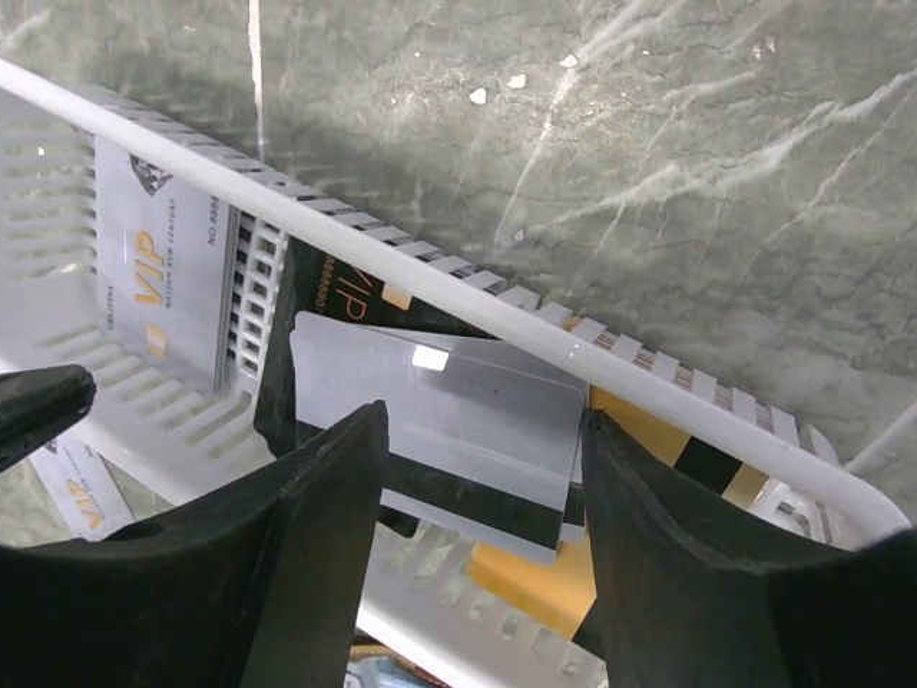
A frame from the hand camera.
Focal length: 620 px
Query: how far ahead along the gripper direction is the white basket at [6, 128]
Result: Roughly 0.086 m.
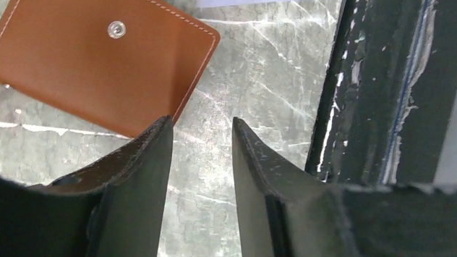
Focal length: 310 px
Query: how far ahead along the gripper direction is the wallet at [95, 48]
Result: Roughly 0.041 m.
